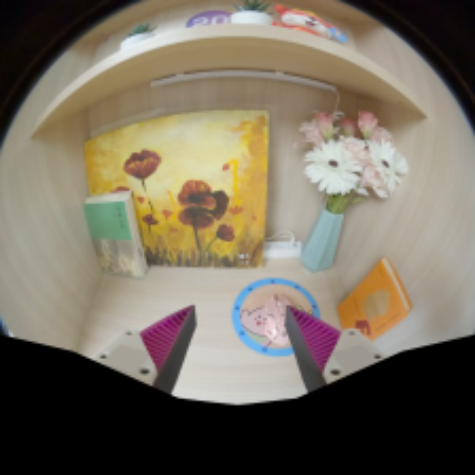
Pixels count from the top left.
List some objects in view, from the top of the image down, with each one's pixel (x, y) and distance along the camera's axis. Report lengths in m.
- pink and white flower bouquet: [348, 160]; 0.262 m
- yellow poppy painting: [198, 181]; 0.391 m
- green and white book: [111, 219]; 0.392 m
- white power strip: [272, 249]; 0.537 m
- light blue vase: [319, 251]; 0.434 m
- orange book: [380, 300]; 0.261 m
- blue round coaster: [238, 327]; 0.386 m

